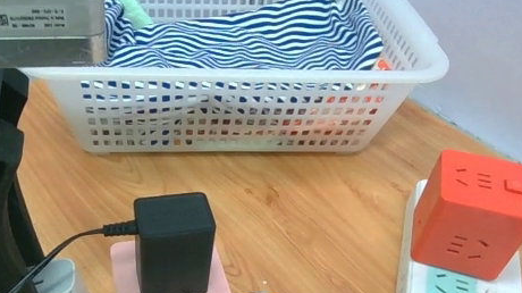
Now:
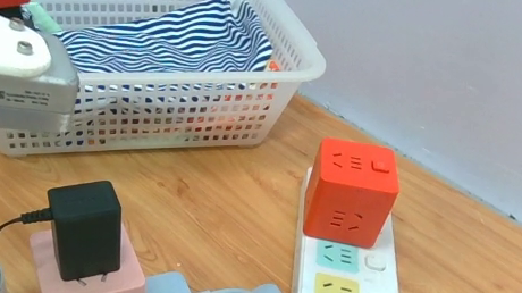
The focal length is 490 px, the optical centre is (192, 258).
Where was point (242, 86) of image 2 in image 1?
[347, 87]
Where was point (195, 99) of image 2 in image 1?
[294, 100]
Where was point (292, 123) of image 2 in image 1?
[397, 129]
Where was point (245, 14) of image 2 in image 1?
[352, 7]
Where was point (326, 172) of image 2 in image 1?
[447, 190]
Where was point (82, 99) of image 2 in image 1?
[171, 96]
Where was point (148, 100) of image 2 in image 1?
[242, 99]
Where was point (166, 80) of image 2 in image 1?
[261, 77]
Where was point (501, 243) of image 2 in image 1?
out of view
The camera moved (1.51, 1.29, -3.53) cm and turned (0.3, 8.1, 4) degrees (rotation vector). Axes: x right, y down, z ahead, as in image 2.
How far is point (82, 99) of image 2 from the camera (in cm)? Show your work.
Same point in image 1: (171, 96)
Lens distortion: small
Without the rotation = (171, 96) rotated by (-0.3, -8.1, -4) degrees = (89, 100)
Disparity in x = 89 − 82 = 7 px, too small to triangulate
Depth by eye ≈ 41.7 cm
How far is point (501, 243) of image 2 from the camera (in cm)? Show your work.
Same point in image 1: out of view, so can't triangulate
Depth by eye ≈ 46.9 cm
